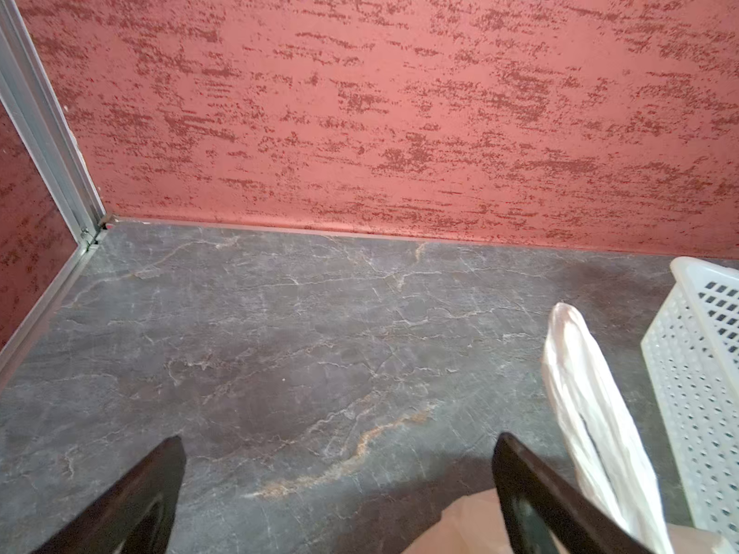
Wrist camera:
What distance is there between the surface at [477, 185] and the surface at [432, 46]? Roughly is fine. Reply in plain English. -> Estimated: 8 inches.
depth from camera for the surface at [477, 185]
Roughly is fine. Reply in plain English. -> 19 inches.
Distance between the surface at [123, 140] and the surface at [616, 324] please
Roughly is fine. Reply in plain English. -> Somewhere around 27 inches.
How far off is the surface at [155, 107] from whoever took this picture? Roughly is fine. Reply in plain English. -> Depth: 13 inches.
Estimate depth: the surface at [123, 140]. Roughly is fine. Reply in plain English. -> 14 inches, roughly.
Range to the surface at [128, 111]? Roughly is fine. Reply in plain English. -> I'd say 13 inches.
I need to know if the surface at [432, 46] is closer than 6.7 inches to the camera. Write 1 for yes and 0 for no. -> 0
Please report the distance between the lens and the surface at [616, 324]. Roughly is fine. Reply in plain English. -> It's about 18 inches away.
